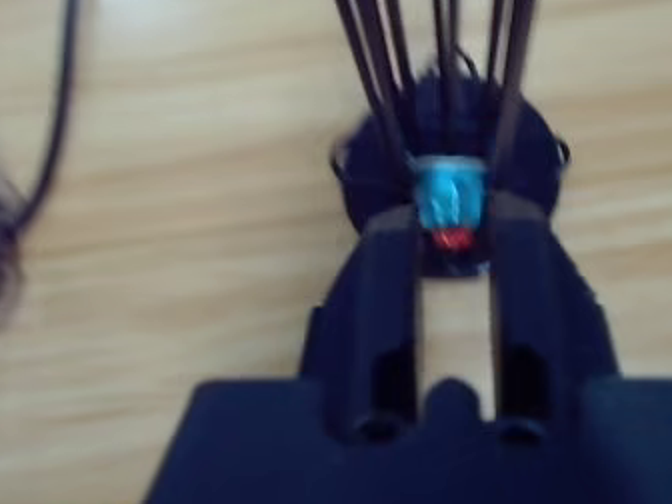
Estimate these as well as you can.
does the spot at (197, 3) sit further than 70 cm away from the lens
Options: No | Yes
No
